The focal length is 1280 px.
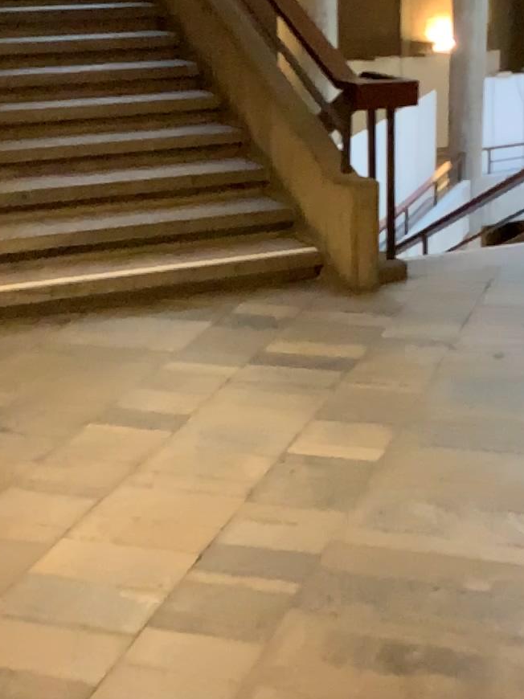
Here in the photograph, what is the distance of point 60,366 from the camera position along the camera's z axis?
4.80 m

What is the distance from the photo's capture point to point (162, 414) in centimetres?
429

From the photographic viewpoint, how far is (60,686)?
276 centimetres

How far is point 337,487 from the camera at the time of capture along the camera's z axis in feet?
12.0

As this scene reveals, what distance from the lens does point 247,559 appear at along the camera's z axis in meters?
3.28

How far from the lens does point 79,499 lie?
3678 mm

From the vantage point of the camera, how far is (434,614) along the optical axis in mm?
2985

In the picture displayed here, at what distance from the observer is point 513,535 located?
334cm
